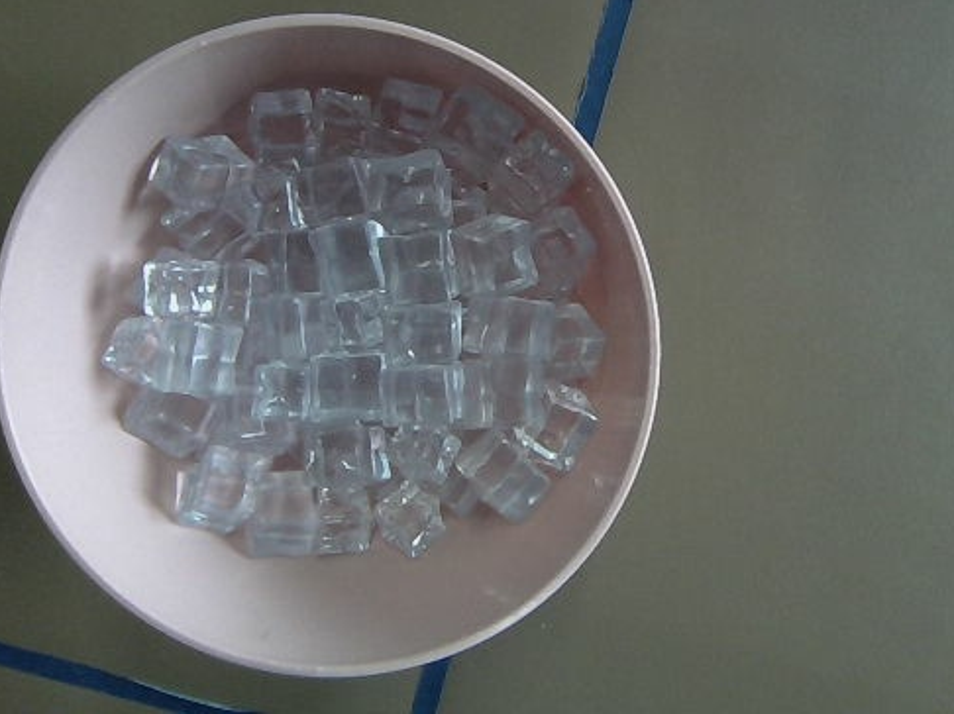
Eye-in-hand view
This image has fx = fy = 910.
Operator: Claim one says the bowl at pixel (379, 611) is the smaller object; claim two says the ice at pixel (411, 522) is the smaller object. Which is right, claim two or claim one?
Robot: Claim two
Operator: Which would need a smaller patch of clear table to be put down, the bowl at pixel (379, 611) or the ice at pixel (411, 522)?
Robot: The ice
